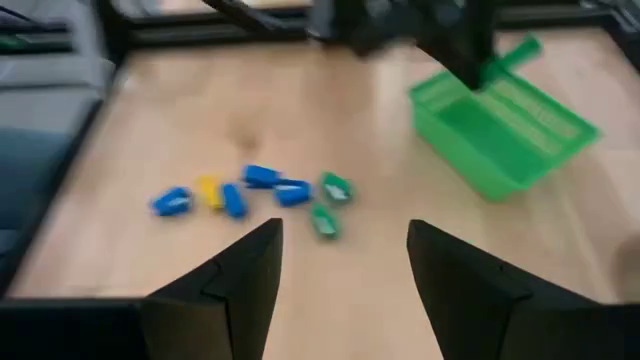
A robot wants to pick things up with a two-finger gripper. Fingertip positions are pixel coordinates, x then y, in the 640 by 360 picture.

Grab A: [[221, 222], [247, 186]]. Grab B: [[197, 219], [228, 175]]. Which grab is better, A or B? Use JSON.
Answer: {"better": "B", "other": "blocked"}

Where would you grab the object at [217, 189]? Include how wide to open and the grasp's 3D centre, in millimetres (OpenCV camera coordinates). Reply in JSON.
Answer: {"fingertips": [[197, 190], [250, 217]], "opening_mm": 74, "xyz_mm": [-104, 24, 352]}

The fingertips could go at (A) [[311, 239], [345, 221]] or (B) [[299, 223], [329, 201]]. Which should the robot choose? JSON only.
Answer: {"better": "A", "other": "slips"}

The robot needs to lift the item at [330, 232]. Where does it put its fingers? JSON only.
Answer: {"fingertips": [[306, 231], [341, 213]]}

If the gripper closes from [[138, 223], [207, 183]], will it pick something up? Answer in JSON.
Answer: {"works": false, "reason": "blocked"}

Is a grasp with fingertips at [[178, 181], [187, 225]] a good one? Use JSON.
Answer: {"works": true}

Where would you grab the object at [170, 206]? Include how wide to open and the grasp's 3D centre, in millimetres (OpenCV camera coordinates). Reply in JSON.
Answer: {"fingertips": [[173, 183], [178, 227]], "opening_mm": 59, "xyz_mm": [-158, 26, 358]}

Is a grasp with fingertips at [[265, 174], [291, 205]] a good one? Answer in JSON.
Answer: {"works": false, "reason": "finger_hits_object"}

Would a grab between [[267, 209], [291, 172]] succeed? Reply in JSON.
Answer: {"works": true}

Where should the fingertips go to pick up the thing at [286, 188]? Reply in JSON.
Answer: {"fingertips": [[265, 208], [289, 171]]}

